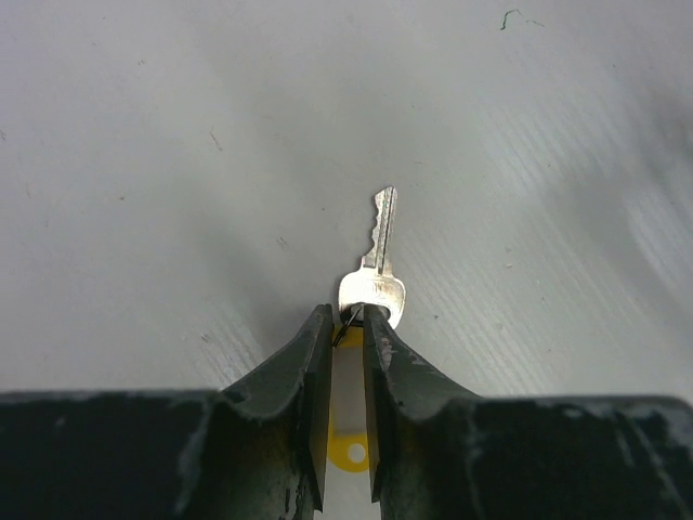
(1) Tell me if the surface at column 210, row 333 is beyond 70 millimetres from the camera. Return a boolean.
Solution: true
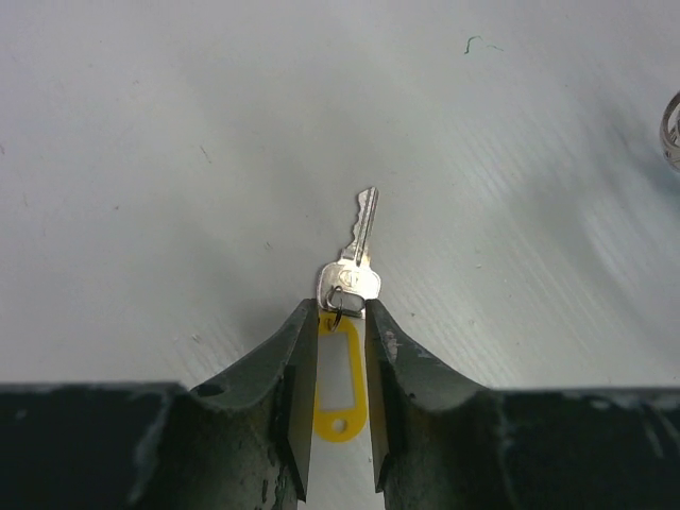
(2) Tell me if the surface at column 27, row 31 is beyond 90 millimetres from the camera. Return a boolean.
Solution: true
